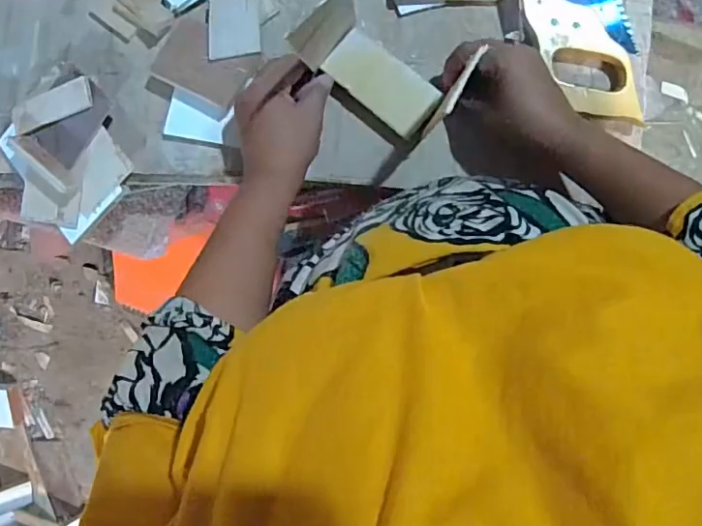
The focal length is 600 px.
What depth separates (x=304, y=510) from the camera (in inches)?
7.61

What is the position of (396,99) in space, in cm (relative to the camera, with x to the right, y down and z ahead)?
(3.8, -14.4, 50.8)

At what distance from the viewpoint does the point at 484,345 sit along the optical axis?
0.221 meters

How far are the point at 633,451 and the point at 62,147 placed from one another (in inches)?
21.25

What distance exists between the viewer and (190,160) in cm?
54.5

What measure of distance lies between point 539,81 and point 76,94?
0.411 metres

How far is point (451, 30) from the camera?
0.519m

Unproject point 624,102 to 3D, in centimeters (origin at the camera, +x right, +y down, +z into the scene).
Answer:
(24.6, -15.2, 49.1)

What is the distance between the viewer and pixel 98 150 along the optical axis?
1.713ft

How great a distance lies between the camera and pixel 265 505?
0.201 meters

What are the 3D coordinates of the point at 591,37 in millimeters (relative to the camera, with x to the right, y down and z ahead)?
(215, -211, 488)

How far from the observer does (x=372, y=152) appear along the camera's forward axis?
20.99 inches

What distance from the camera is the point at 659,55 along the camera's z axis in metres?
1.152

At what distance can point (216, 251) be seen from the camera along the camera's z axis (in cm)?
42.5
